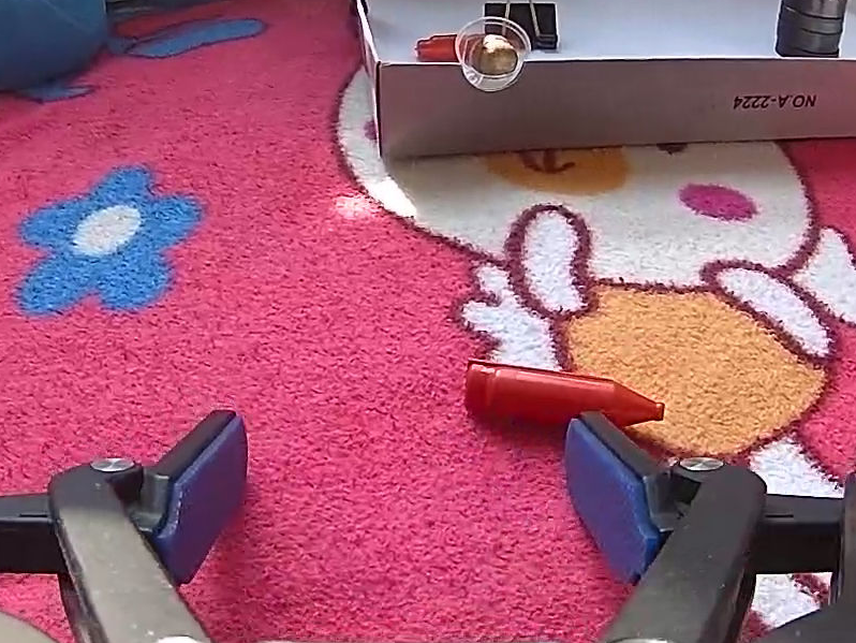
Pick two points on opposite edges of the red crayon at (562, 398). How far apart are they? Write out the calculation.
Real span ~ 4.5 cm
Opposite edges: (466, 385), (663, 412)
Span in pixels = sqrt((663 - 466)**2 + (412 - 385)**2) = 199 px
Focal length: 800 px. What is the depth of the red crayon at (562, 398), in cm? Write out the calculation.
Distance from the camera = focal length * real span / span in pixels = 800 * 4.5 / 199 = 18.1 cm
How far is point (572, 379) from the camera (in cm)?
17.2
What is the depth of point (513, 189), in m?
0.259
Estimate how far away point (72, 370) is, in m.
0.194
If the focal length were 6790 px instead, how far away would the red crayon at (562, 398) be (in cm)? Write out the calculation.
Distance from the camera = focal length * real span / span in pixels = 6790 * 4.5 / 199 = 153.5 cm
